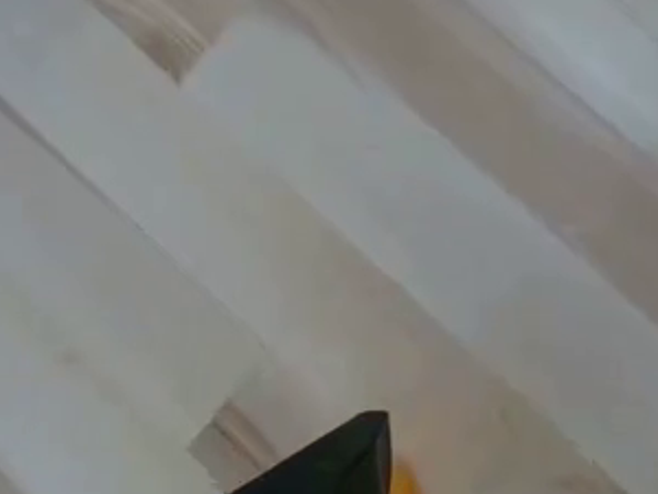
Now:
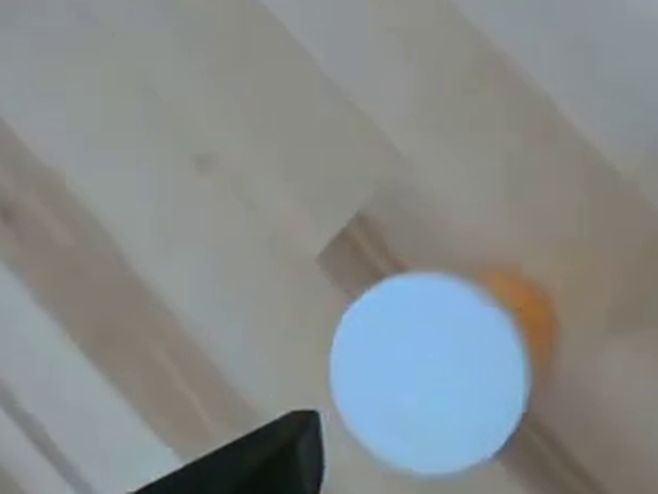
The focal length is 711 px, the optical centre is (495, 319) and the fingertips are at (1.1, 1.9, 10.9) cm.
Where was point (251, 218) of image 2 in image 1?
[120, 412]
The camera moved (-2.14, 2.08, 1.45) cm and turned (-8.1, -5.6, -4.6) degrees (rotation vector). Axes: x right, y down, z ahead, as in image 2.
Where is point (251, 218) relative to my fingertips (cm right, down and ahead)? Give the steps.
Same point in image 1: (120, 412)
Lens distortion: small
With the camera's turn undone = (120, 412) rotated by (8.1, 5.6, 4.6) degrees = (205, 283)
Shift in y = 283 - 218 = 65 px
Pixels from centre = 283 - 319 = -36 px
Depth = (focal length × move down - pixels from centre × move ahead) / shift = (711 × 2.08 - (-36) × 1.45) / 65 = (1478.88 - (-52.2)) / 65 = 1531.08 / 65 = 23.6 cm
Right of the camera = (x - centre x) × depth / focal length = (251 - 495) × 23.6 / 711 = -8.1 cm
Down from the camera = (y - centre y) × depth / focal length = (218 - 319) × 23.6 / 711 = -3.4 cm
From the fingertips = (right, down, depth) - fingertips = (-8.1, -3.4, 23.6) - (1.1, 1.9, 10.9) = (-9.2, -5.3, 12.7) cm
Between the fingers? no
